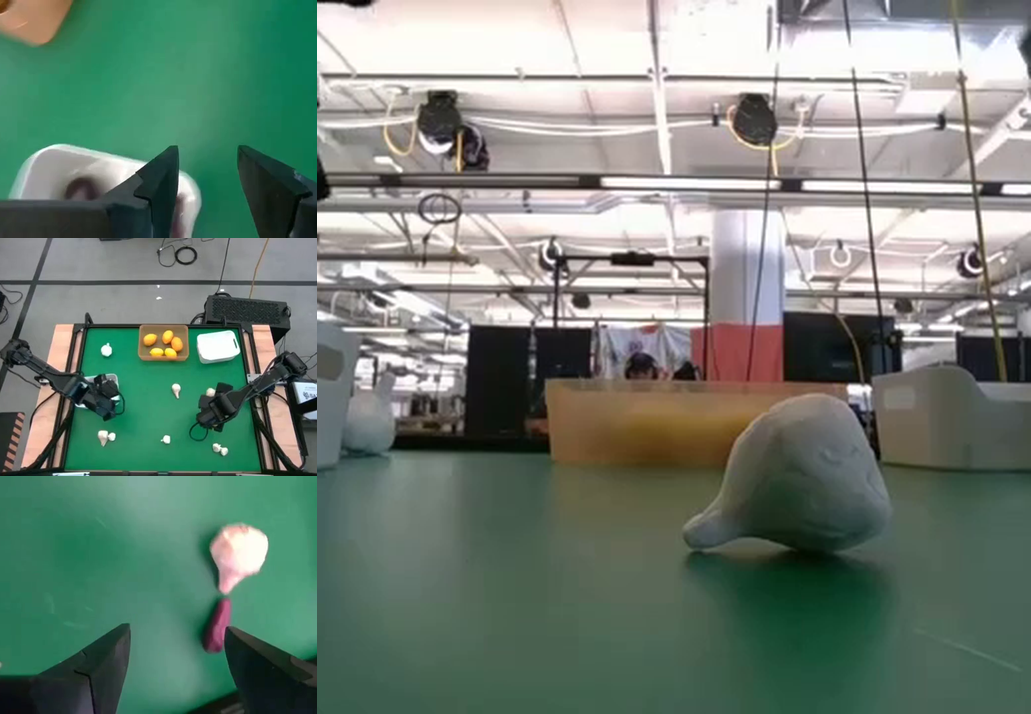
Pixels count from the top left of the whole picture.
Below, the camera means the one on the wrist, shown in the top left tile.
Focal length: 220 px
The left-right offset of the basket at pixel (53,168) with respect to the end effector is 12.8 cm to the left.
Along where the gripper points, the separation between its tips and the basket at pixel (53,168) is 6.4 cm.
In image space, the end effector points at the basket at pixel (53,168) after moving down.
